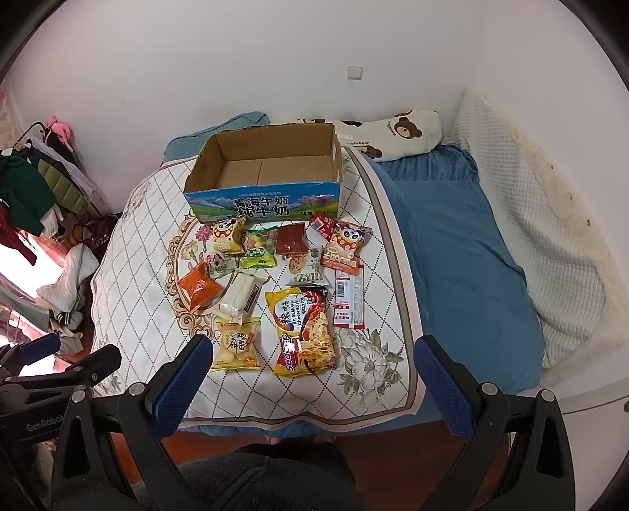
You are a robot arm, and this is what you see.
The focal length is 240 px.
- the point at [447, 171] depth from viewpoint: 1.069 meters
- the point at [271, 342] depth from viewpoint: 0.435 meters
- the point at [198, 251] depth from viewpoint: 0.509 meters
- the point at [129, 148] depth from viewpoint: 1.201 meters
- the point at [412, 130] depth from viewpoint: 1.080 meters
